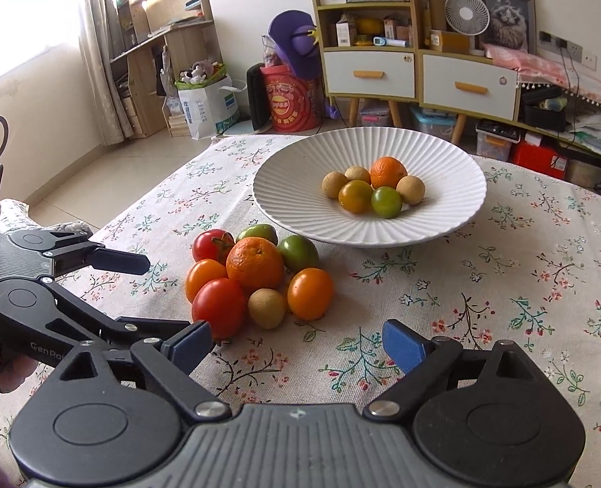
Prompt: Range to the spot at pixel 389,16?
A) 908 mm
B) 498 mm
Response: A

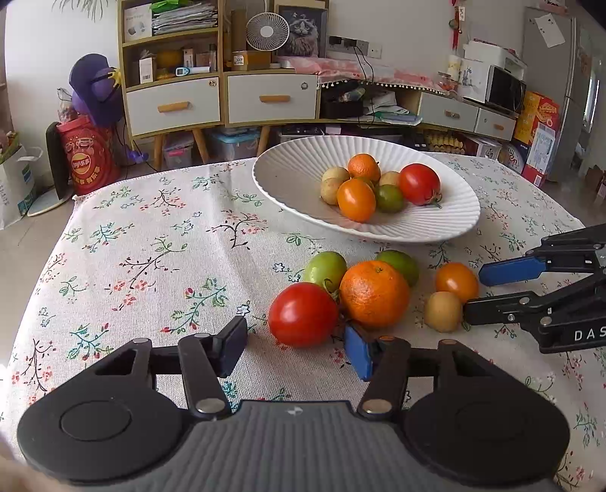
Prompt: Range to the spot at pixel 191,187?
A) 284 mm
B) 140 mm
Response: A

